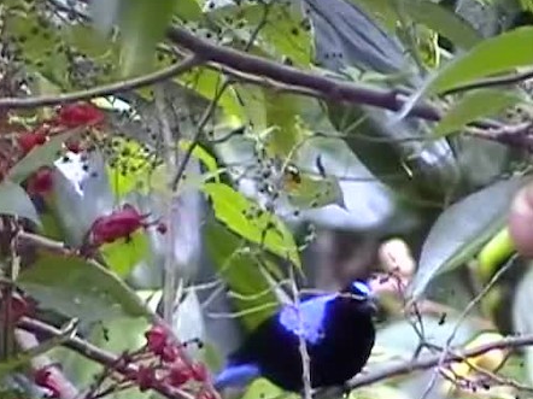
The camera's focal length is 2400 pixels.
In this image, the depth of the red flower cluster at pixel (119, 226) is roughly 5.7ft.
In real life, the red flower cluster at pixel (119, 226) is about 0.2ft long.
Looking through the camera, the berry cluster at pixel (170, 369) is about 5.8ft away.
